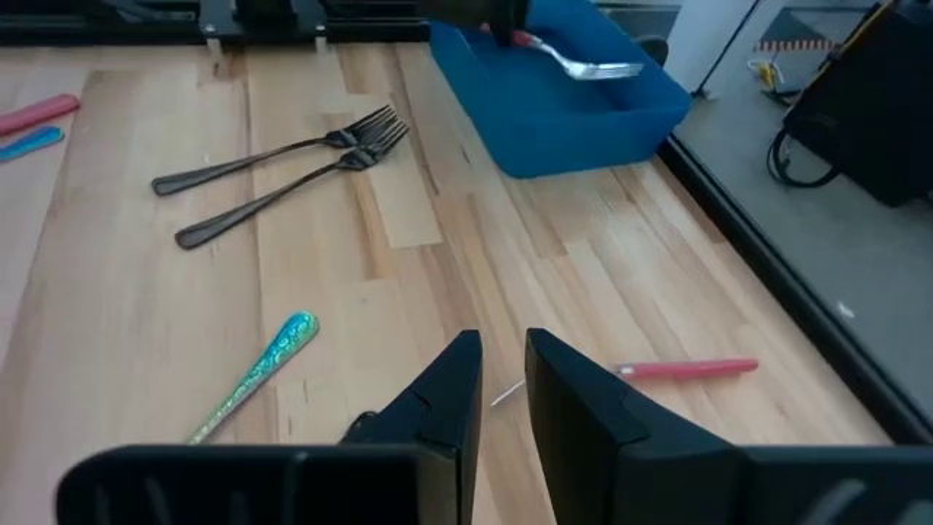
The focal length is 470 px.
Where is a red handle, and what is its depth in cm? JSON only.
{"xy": [60, 104], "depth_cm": 39.0}
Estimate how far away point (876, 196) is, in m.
1.91
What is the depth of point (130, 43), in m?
0.47
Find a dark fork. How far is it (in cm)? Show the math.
Location: (371, 152)
Edge pixels: (182, 246), (407, 132)
Size in the image = √((407 − 182)² + (246 − 132)²) = 252 px
Physical size ≈ 21.2 cm
Depth = focal length × physical size ÷ size in the image = 470 × 21.2 ÷ 252 = 39.5 cm
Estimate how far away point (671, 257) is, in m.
0.39
